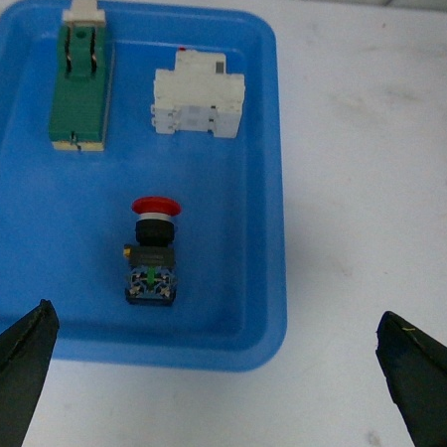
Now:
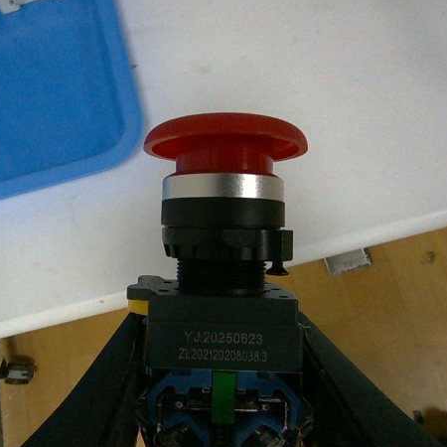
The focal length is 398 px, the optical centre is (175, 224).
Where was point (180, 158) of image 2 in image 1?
moved
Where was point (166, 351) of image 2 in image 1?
moved
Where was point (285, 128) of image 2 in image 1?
moved
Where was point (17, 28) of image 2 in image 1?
[163, 149]
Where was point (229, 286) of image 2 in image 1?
moved
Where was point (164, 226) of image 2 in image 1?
moved
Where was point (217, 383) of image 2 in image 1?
moved
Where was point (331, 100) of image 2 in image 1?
hidden
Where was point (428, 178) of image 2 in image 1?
out of view
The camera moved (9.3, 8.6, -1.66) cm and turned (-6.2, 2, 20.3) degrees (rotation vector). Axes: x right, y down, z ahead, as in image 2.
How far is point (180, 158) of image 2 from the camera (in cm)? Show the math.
Match in image 1: it moved, so can't triangulate
Estimated depth ≈ 8.7 cm
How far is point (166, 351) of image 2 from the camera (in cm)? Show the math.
Match in image 1: it moved, so can't triangulate
Estimated depth ≈ 7.7 cm
